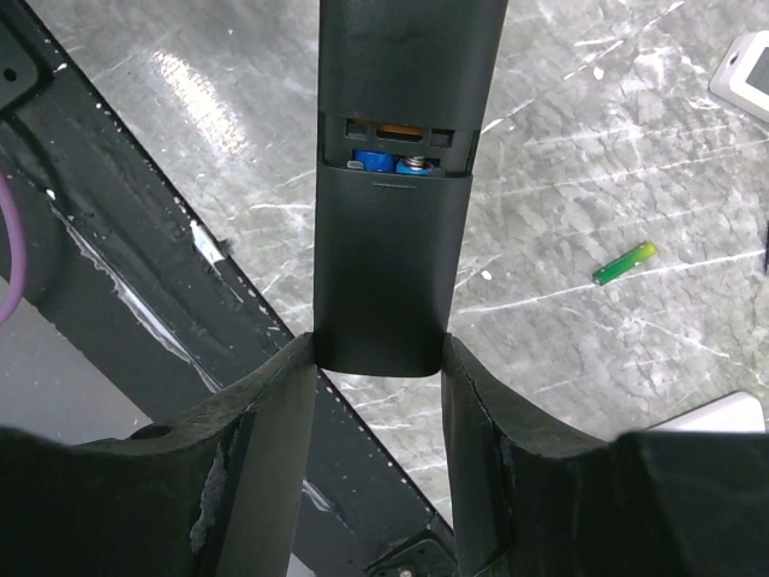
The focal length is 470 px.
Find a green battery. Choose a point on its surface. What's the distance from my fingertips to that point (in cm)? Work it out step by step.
Where the fingertips would meet: pixel (376, 344), depth ~ 14.9 cm
Green battery: pixel (644, 251), depth ~ 32.3 cm
Forward = object depth - fingertip depth = 32.3 - 14.9 = 17.4 cm
Right of the fingertips ~ 17.8 cm
Down from the fingertips ~ -4.2 cm
Distance = sqrt(forward**2 + right**2 + down**2) = sqrt(17.4**2 + 17.8**2 + (-4.2)**2) = 25.2 cm
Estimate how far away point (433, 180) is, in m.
0.12
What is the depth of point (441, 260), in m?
0.13
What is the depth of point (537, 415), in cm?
8.3
